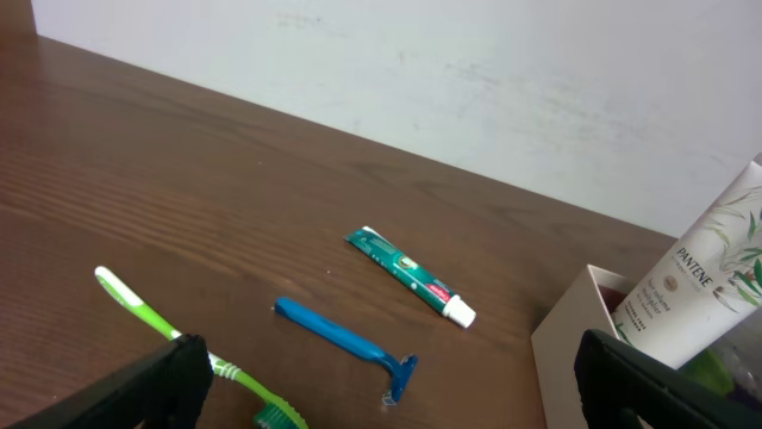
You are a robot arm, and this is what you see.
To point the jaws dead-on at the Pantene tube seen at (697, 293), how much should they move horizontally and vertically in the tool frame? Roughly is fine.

Right by 8 inches; down by 3 inches

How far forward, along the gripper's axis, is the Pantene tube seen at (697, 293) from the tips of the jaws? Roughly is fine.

5 inches

